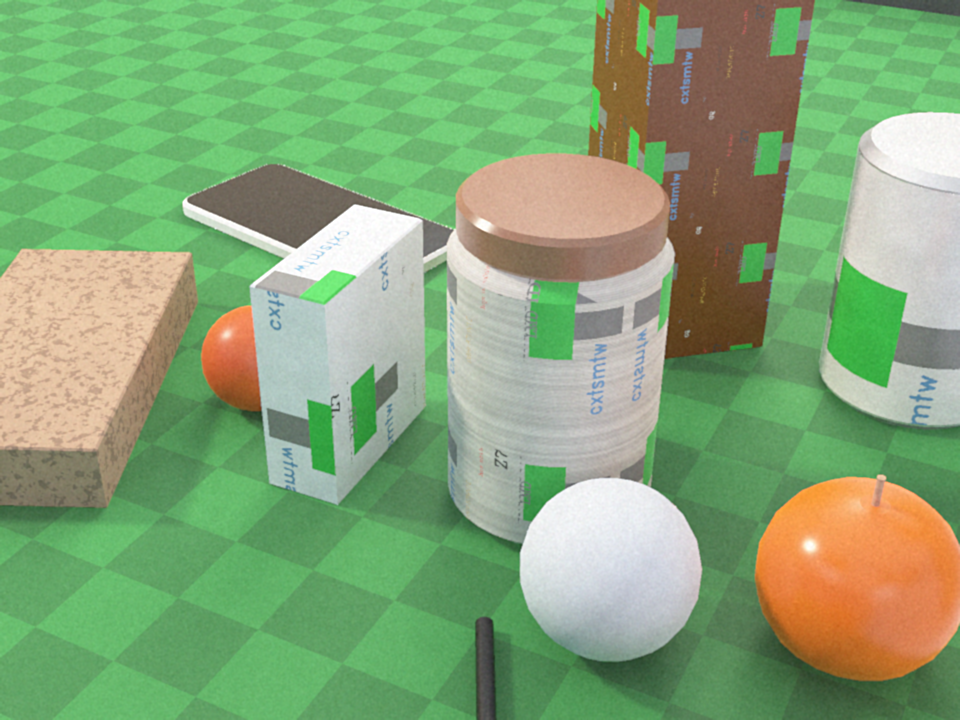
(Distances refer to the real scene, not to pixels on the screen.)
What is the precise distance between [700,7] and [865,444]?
18.3cm

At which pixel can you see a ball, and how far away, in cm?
(610, 569), 36.7 cm

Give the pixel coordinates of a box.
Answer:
[341, 350]

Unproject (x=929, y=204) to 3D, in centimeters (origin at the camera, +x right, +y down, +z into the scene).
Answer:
(16.4, -5.7, 45.8)

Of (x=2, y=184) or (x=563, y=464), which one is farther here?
(x=2, y=184)

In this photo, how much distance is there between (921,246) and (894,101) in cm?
39.7

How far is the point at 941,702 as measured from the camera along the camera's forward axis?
15.21 inches

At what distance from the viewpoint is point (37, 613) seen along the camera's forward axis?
0.42 metres

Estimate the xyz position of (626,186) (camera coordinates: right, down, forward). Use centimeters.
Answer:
(4.8, -5.7, 41.2)

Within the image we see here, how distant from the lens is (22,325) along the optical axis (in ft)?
1.71

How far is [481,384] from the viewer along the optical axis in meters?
0.41

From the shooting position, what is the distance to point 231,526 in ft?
1.49

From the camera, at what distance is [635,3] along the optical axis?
0.49 meters

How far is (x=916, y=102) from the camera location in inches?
32.49

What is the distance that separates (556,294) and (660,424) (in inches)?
5.60

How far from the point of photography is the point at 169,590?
426mm

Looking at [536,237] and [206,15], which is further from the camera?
[206,15]

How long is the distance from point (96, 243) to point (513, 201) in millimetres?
319

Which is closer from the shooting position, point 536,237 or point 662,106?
point 536,237
